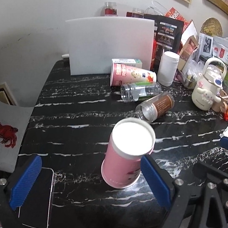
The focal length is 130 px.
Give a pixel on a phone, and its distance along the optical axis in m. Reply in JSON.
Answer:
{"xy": [37, 196], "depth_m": 0.190}

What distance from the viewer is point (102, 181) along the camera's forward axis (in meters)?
0.242

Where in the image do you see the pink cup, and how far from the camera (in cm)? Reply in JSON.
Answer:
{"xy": [125, 156], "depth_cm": 15.1}

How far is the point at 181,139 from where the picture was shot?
1.070ft

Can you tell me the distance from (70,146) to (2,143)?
1.978 feet

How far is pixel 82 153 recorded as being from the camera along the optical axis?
11.10 inches

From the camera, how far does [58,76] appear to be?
0.515m

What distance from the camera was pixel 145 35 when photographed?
0.427 meters

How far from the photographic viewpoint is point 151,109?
0.320 metres

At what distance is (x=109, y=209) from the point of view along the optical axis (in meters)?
0.201

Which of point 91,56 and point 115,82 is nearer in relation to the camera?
point 115,82

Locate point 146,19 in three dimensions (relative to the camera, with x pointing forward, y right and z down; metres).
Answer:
(0.382, 0.143, -0.357)

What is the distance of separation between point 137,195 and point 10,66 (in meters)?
0.943

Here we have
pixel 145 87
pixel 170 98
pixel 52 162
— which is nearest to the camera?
pixel 52 162

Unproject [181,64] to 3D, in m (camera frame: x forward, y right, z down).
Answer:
(0.497, 0.320, -0.223)

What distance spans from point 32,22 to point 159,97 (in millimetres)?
717

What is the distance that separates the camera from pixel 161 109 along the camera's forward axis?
1.092 ft

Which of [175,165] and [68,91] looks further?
[68,91]

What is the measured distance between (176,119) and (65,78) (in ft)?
1.491
